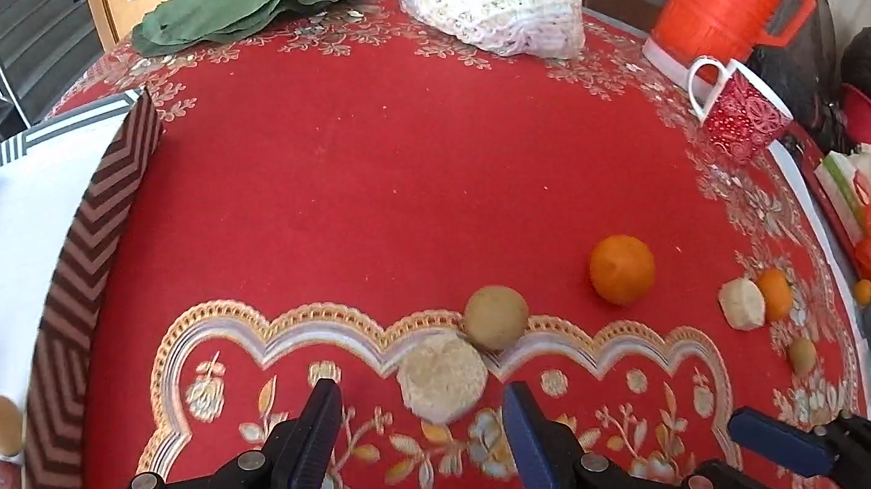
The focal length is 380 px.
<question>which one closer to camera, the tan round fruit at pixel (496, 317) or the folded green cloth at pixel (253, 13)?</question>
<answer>The tan round fruit</answer>
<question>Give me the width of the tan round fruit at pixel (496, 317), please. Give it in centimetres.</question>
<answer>2.3 centimetres</answer>
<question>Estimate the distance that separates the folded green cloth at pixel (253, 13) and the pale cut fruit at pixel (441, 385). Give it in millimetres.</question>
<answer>331 millimetres</answer>
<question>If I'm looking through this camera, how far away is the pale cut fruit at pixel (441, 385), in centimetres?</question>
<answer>12.2 centimetres</answer>
